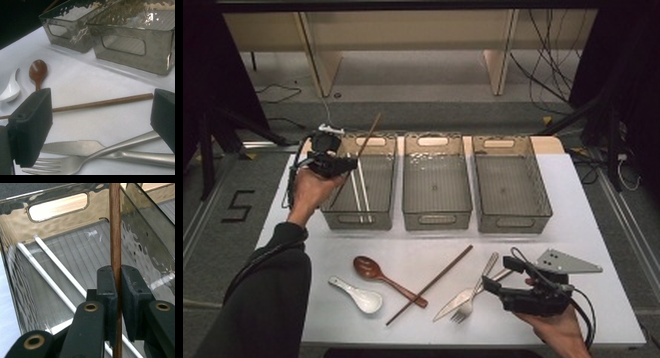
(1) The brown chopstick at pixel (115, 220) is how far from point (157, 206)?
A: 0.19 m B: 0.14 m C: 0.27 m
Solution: B
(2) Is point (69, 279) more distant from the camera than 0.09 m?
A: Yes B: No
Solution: A
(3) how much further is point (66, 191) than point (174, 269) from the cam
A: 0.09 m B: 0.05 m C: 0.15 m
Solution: B
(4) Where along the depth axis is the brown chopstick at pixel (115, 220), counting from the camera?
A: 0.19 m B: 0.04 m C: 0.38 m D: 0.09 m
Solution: D
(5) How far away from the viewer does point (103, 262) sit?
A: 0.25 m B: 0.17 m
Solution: A
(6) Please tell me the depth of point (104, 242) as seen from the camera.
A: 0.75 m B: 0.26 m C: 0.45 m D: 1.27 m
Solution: B
